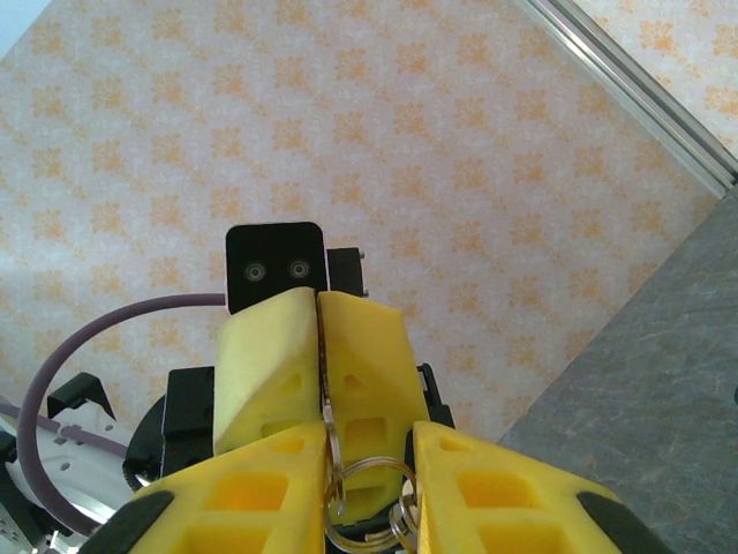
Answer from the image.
Estimate how far the key located at (334, 442) lies from the spot at pixel (534, 414) in the physical scene. No need to be exact.
~58cm

Is it the case that the spot at pixel (147, 72) is closer to the camera than the key located at (334, 442)? (yes/no)
no

From this vantage point, how far off is the spot at pixel (534, 414)? No need to be exact.
~60cm

Judging from the image, how far is the spot at pixel (460, 270) from the spot at pixel (147, 72)? No need to be exact.
~57cm

In this picture, how far from the camera is the spot at pixel (707, 158)? No need to be exact.
~66cm

